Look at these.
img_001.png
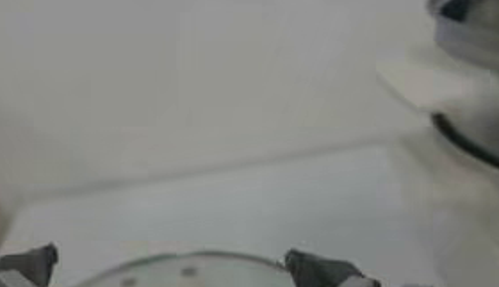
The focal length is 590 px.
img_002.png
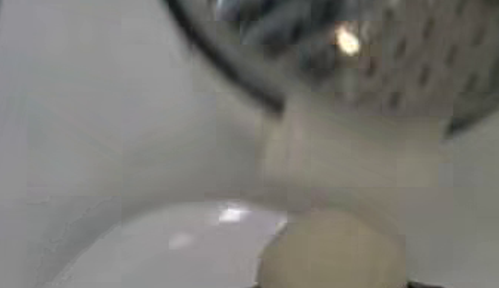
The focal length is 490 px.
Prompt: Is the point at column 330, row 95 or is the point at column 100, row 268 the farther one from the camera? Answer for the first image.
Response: The point at column 330, row 95, I'd say.

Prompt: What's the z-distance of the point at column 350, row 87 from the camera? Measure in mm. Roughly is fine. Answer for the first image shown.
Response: It's about 684 millimeters away.

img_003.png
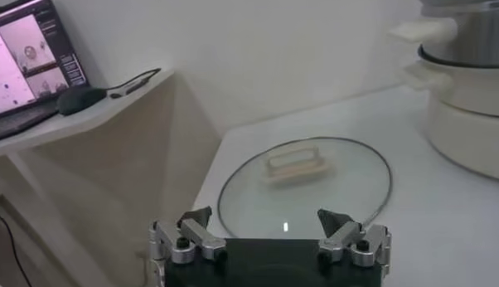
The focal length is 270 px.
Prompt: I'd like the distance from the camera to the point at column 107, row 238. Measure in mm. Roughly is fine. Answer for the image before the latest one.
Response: It's about 402 millimeters away.

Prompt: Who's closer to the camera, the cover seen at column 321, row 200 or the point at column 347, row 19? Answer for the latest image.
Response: The cover seen at column 321, row 200.

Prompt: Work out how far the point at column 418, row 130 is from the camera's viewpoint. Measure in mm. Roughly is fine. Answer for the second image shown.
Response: It's roughly 240 millimeters from the lens.

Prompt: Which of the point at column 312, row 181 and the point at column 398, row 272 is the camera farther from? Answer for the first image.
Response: The point at column 312, row 181.

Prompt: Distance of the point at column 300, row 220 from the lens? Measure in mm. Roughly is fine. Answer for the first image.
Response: Approximately 589 millimeters.

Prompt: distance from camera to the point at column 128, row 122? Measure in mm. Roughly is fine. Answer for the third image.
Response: Approximately 806 millimeters.

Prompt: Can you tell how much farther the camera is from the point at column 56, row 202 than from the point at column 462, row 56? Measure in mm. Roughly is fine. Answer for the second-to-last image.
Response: Depth difference is 114 millimeters.

